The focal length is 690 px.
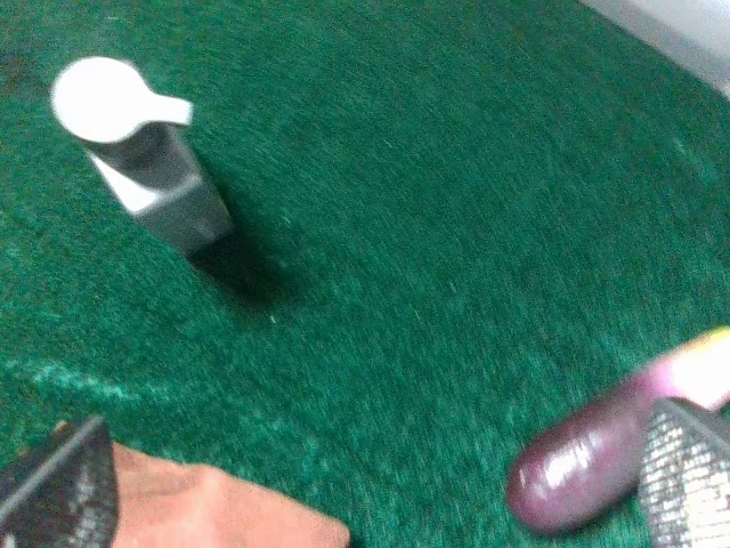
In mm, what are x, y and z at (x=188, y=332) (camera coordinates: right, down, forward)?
(-96, 31, 375)

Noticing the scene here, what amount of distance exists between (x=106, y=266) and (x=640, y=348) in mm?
295

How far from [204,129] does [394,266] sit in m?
0.130

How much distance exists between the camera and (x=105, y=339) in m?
0.372

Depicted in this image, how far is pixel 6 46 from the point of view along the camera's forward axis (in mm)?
389

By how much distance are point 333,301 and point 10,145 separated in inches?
7.68

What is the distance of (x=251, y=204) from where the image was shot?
0.386 metres

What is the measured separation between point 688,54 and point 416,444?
276mm

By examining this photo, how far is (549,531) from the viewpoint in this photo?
1.151ft

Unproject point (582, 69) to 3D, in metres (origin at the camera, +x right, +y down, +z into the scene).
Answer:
(0.124, -0.119, 0.405)

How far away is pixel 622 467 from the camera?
33.8 centimetres

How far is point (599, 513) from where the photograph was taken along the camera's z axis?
1.230ft

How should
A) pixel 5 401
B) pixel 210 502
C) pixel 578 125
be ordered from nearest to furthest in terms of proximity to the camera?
1. pixel 210 502
2. pixel 5 401
3. pixel 578 125

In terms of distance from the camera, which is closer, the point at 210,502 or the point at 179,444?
the point at 210,502

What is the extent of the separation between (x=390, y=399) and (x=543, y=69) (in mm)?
208

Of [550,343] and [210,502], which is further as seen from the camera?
[550,343]

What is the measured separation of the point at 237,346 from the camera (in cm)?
37.6

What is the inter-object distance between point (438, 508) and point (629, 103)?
25.2 cm

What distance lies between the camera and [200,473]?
0.350 metres

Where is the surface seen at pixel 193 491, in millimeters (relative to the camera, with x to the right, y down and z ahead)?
(-86, 107, 345)

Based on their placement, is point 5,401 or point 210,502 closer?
point 210,502

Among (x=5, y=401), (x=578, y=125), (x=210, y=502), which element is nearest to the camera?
(x=210, y=502)

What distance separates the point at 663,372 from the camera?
35.8cm
